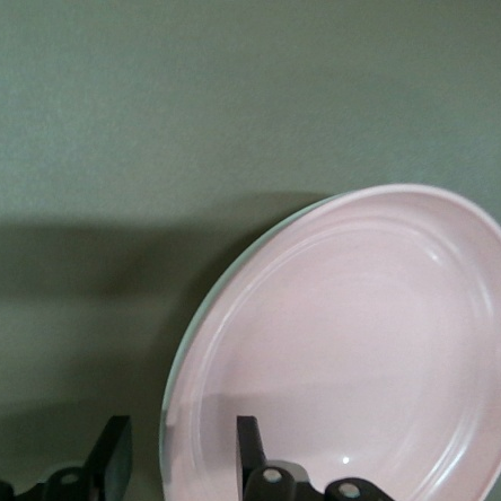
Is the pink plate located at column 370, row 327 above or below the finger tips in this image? Above
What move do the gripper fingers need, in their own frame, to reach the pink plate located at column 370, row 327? Right: 87 millimeters, up: 33 millimeters and forward: 48 millimeters
